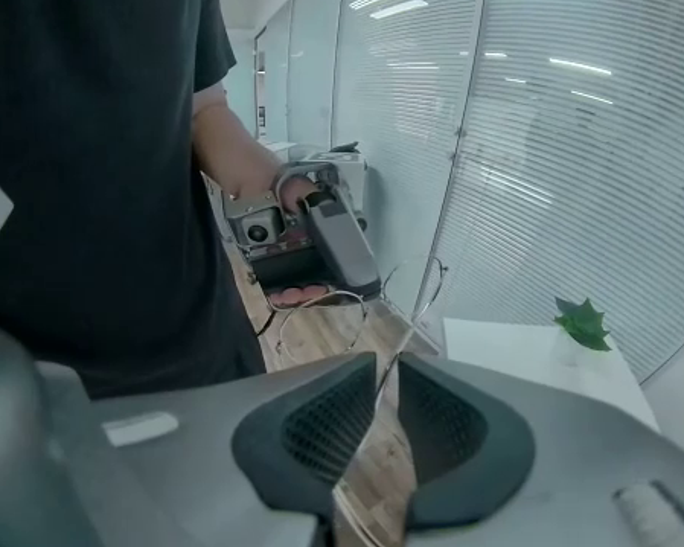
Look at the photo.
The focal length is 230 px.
### In terms of depth, which comes first from the camera: point (456, 31) or point (383, 206)?
1. point (456, 31)
2. point (383, 206)
1

### So which is further, point (572, 381) or point (410, 271)?
1. point (410, 271)
2. point (572, 381)
1

### Depth reading at point (326, 54)?
1. 111 in
2. 25 in
3. 53 in
3

### For the log: distance between point (410, 271) and point (572, 381)?
1. 7 in
2. 23 in
3. 13 in
4. 40 in
4

### Point (540, 119) and point (288, 220): which one is nearer to the camera?
1. point (540, 119)
2. point (288, 220)
2

### Let me check the distance from point (326, 54) to point (383, 206).
1. 53 in
2. 100 in
1

### Let me check the distance from point (456, 31) to point (288, 220).
1. 44 in
2. 25 in
3. 75 in
1

